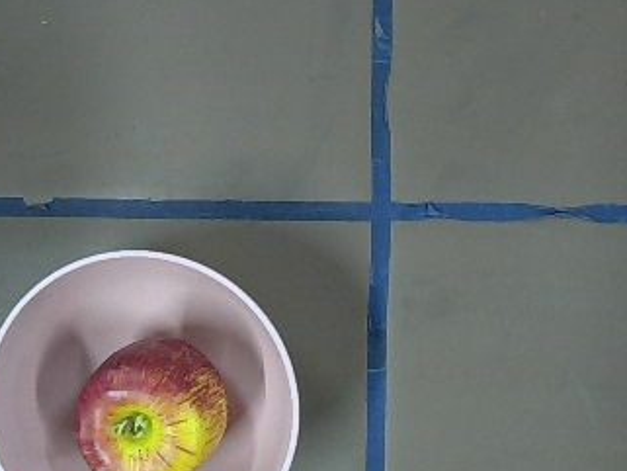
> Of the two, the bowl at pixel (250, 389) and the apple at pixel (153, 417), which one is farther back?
the bowl
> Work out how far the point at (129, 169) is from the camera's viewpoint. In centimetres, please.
48.0 centimetres
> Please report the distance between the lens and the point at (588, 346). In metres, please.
0.466 metres
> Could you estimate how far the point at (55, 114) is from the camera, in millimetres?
481 millimetres
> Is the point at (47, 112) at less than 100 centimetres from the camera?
yes
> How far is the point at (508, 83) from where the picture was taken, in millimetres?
459 millimetres
